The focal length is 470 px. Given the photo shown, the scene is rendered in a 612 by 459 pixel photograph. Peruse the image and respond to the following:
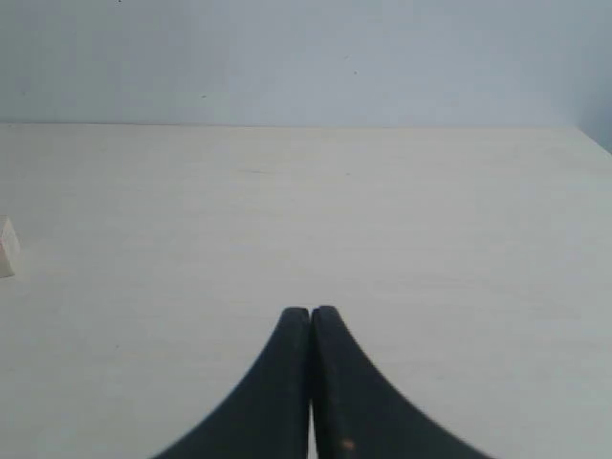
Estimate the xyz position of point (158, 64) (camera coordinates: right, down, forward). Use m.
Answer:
(-0.196, -0.197, 0.637)

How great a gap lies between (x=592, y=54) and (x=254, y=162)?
0.468 metres

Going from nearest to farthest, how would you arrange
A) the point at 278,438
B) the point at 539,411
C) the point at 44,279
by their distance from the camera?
the point at 278,438 < the point at 539,411 < the point at 44,279

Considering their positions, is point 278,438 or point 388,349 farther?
point 388,349

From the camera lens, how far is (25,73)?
643 millimetres

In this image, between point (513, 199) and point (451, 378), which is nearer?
point (451, 378)

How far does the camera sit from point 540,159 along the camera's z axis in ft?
2.031

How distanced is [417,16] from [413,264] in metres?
0.342

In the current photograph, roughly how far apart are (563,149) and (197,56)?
510 mm

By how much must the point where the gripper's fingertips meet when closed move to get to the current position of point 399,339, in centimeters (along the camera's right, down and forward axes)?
(6.9, 6.3, 23.5)

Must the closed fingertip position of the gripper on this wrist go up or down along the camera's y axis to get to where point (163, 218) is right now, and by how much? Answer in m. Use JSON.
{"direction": "up", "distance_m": 0.026}

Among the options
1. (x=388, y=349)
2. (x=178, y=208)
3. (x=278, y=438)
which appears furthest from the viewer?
(x=178, y=208)

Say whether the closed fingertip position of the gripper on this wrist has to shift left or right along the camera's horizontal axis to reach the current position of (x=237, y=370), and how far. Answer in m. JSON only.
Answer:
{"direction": "left", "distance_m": 0.048}

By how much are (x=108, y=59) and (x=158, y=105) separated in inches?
3.30

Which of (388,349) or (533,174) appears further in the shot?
(533,174)

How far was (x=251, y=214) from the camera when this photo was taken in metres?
0.495

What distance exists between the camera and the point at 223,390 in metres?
0.315

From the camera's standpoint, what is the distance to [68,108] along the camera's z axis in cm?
67.1

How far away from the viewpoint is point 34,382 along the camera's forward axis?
31.8 cm

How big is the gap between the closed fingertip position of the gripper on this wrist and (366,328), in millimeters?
255

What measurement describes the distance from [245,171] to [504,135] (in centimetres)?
38.1

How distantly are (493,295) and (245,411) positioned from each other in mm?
369

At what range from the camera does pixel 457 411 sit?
30.6 cm

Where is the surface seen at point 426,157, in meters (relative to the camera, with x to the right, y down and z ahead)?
(0.160, -0.071, 0.617)

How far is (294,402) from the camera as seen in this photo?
0.076 m

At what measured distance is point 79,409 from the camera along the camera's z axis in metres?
0.302

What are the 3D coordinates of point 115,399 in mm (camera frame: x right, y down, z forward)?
(-123, 122, 309)
